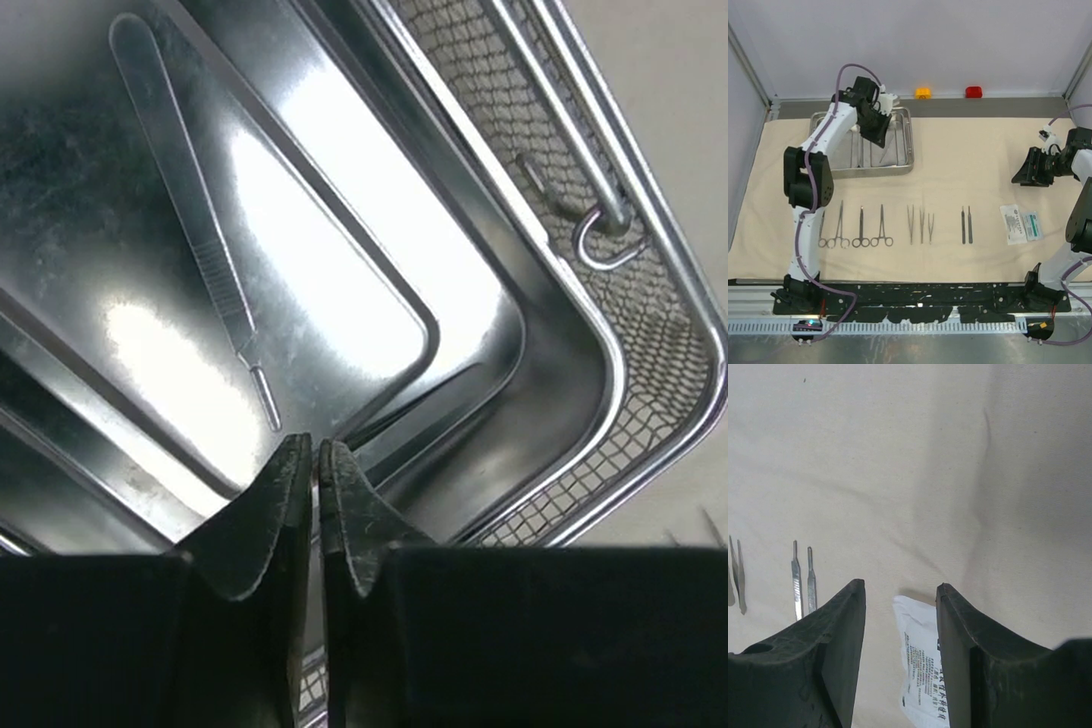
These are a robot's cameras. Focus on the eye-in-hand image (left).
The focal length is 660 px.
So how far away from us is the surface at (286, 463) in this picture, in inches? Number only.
4.8

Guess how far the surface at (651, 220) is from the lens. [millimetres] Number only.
155

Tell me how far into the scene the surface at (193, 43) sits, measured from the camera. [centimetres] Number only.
17.5

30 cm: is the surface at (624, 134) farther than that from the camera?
no

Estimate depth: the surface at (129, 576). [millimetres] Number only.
33

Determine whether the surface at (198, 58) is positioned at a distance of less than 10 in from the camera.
yes

